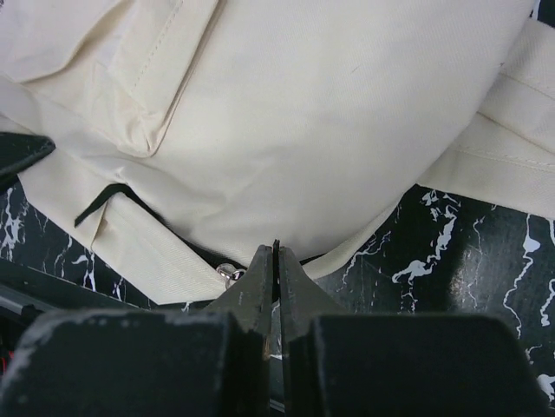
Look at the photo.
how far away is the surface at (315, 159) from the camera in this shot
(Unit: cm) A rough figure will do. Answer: about 19 centimeters
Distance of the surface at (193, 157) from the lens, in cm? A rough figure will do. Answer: about 23 centimeters
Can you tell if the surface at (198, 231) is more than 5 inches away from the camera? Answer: yep
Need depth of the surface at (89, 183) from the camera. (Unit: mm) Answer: about 258 millimeters
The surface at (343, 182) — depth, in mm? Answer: about 194 millimeters
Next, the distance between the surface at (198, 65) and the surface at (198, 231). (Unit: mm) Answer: about 111 millimeters
